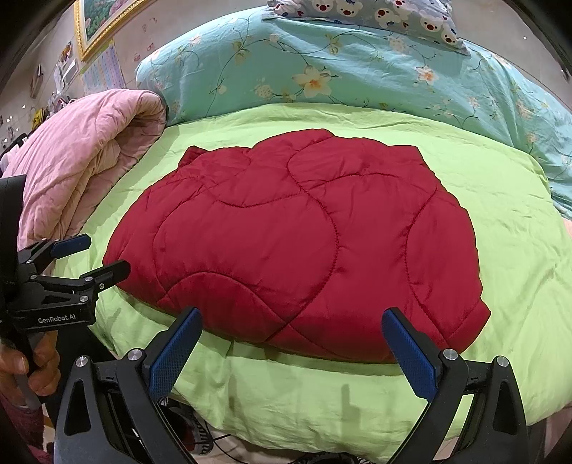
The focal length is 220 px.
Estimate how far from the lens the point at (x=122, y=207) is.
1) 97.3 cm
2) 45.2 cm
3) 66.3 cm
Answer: 2
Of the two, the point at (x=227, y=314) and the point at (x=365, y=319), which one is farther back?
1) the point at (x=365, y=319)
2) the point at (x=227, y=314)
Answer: 2
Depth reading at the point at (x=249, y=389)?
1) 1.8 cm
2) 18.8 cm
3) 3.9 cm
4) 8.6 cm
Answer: 2
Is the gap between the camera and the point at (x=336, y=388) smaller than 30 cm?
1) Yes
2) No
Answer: 1
